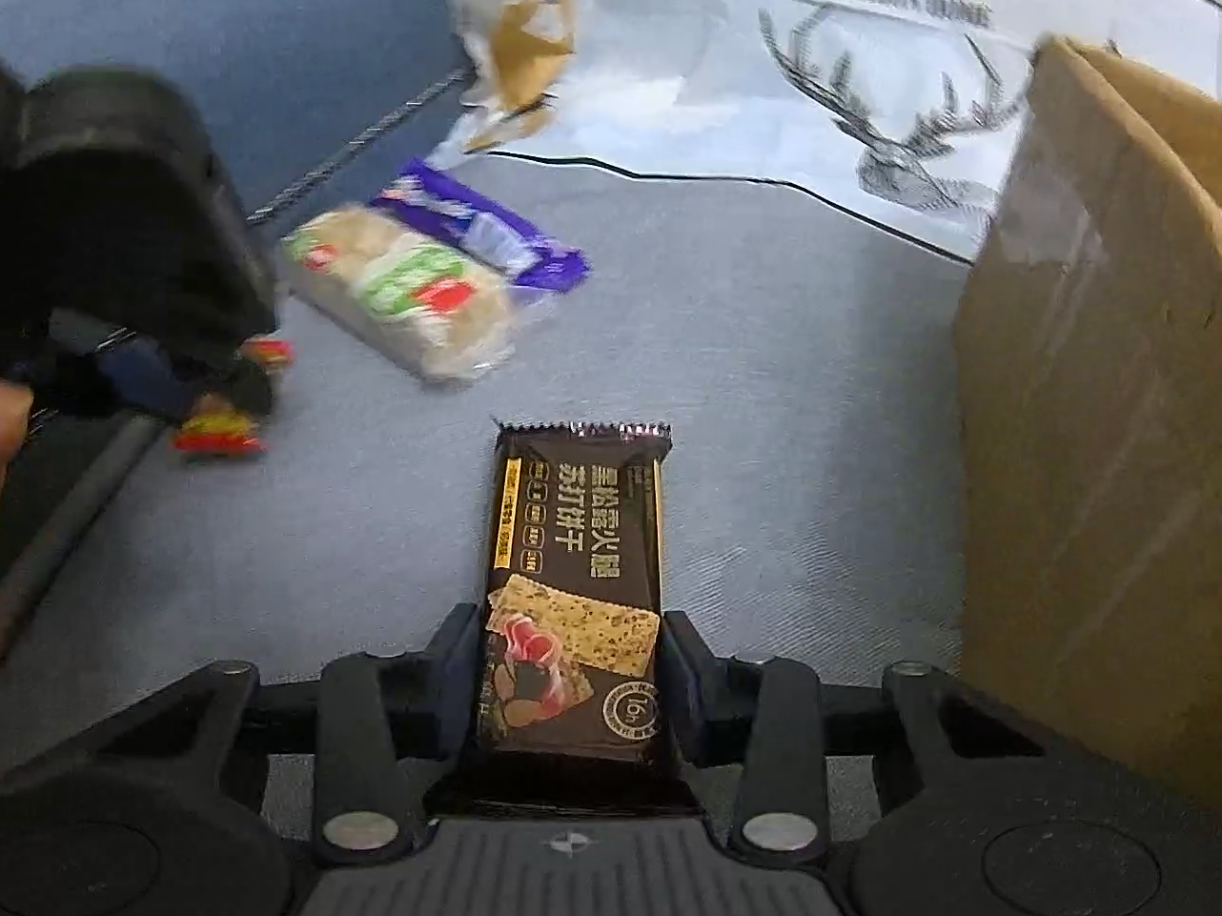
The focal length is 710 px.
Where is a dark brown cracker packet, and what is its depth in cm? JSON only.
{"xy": [576, 539], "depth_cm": 15.1}
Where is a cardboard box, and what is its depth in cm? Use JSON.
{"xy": [1148, 328], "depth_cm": 10.4}
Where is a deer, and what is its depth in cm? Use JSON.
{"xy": [893, 173], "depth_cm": 35.9}
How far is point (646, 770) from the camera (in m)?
0.11
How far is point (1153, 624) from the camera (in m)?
0.09
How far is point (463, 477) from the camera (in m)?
0.21
